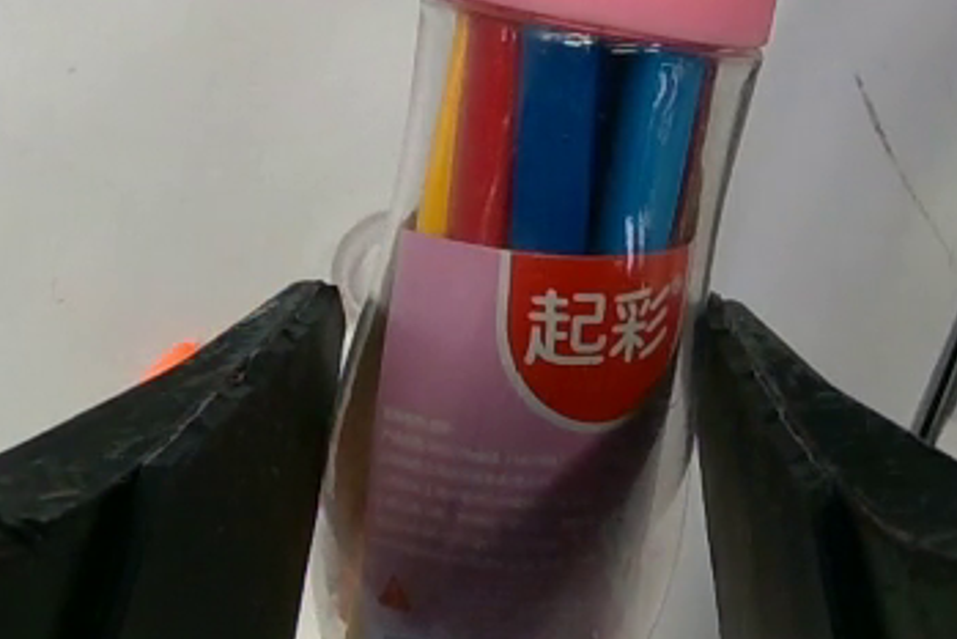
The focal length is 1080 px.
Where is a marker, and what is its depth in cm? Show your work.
Position in the image: (560, 64)
Edges: (548, 253), (562, 34)
Span in pixels = √((562 - 548)² + (253 - 34)²) = 219 px
True span ≈ 2.4 cm
Depth = focal length × true span / span in pixels = 1080 × 2.4 / 219 = 11.8 cm
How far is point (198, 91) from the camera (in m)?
0.460
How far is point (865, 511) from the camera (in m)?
0.074
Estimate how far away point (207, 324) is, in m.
0.421
